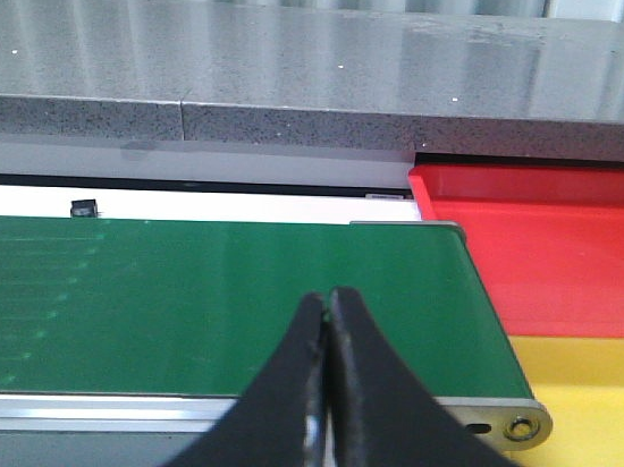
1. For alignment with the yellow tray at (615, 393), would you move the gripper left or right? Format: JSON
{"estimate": "right"}
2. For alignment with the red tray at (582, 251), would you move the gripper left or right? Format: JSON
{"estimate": "right"}
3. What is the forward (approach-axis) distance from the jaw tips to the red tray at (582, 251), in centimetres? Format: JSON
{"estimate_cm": 33.8}
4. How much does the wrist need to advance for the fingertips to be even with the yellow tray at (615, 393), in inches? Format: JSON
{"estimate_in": 7.0}
